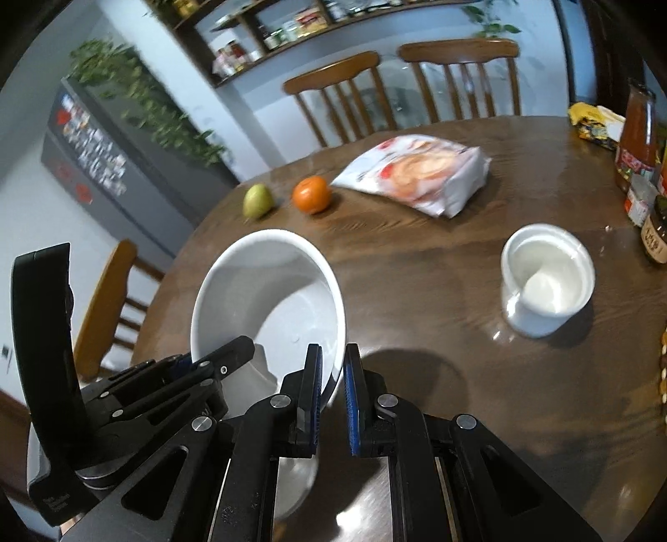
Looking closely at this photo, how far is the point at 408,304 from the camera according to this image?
0.25 metres

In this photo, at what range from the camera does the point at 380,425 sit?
72 mm

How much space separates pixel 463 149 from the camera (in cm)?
26.6

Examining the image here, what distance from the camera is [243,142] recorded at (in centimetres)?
117.6

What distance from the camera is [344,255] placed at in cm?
32.7

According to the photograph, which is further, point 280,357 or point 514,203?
point 514,203

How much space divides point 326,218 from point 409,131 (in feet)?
0.89

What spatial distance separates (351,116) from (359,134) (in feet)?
0.31

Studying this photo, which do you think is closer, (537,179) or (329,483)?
(329,483)

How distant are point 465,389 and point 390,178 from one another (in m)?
0.26

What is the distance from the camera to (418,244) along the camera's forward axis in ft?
0.94

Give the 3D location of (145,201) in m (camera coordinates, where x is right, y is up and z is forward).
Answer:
(-0.954, 0.430, 1.022)

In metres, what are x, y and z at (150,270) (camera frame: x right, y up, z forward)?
(-0.551, 0.045, 0.643)

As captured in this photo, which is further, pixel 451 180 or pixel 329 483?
pixel 451 180

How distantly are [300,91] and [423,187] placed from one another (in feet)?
3.20

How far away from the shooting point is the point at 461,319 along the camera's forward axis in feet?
0.72

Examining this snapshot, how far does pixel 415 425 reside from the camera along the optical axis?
2.59 inches
